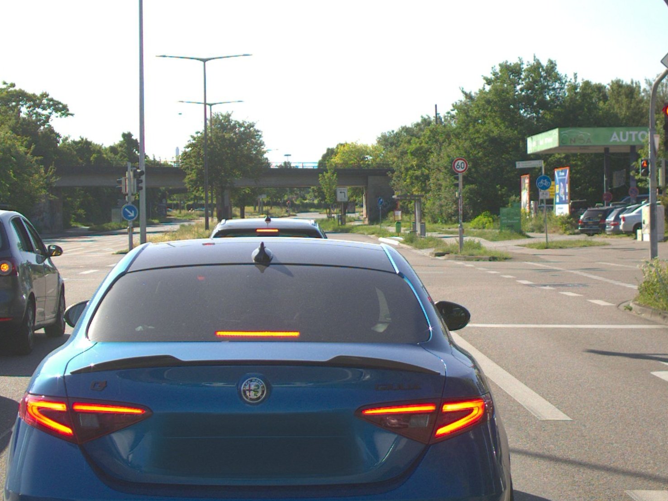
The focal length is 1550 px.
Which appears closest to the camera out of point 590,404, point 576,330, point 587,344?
point 590,404

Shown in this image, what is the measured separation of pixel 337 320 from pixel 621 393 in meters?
8.59

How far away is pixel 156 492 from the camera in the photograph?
5047 millimetres

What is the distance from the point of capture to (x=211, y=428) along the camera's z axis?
198 inches

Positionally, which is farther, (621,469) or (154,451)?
(621,469)

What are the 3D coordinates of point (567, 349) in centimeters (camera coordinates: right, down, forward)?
(275, 115, 1830)

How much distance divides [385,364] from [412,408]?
0.29 m

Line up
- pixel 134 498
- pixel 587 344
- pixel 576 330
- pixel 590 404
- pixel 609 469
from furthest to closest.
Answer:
1. pixel 576 330
2. pixel 587 344
3. pixel 590 404
4. pixel 609 469
5. pixel 134 498

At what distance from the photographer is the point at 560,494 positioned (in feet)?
28.0

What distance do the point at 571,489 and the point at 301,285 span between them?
12.3 ft

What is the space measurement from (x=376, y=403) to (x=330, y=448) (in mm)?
217

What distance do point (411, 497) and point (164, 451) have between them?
81 cm

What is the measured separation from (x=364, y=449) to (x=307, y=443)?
19 cm

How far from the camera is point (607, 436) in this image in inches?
432

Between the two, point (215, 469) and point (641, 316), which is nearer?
point (215, 469)

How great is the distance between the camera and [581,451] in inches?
405

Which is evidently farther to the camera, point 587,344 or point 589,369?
point 587,344

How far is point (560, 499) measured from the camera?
27.6ft

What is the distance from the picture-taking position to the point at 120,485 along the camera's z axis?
16.5 ft

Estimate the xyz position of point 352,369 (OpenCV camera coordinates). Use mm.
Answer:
(63, 399, 5219)

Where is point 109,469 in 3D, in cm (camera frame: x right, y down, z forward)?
(-73, 71, 505)

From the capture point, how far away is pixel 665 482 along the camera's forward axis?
9093mm

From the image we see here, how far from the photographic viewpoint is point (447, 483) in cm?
506
